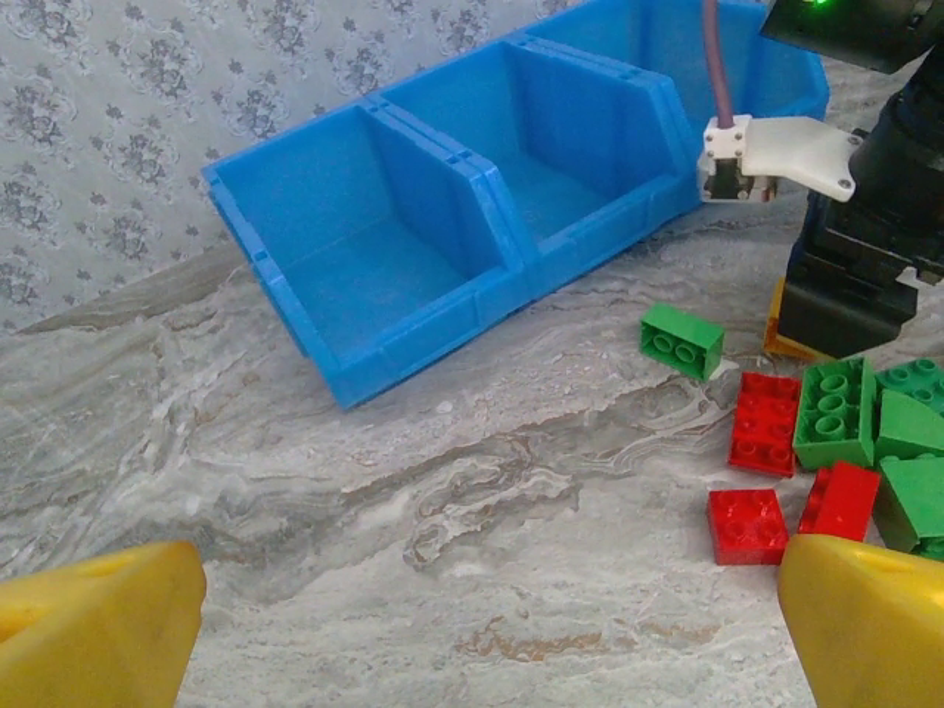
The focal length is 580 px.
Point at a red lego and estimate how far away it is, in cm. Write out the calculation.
Position in the image: (745, 516)
Opposite edges: (711, 527), (785, 527)
Size in pixels = 785 - 711 = 74 px
Actual size ≈ 3.3 cm
Distance from the camera = focal length * actual size / size in pixels = 580 * 3.3 / 74 = 25.9 cm
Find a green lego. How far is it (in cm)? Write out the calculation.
Position in the image: (680, 339)
Opposite edges: (642, 325), (721, 358)
Size in pixels = sqrt((721 - 642)^2 + (358 - 325)^2) = 86 px
Actual size ≈ 5.2 cm
Distance from the camera = focal length * actual size / size in pixels = 580 * 5.2 / 86 = 35.1 cm
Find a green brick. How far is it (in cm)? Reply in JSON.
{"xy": [909, 502], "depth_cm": 25.9}
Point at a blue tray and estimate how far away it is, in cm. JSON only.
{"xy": [404, 220], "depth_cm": 55.3}
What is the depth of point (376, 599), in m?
0.311
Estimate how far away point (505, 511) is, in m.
0.331
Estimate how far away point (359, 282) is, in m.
0.503
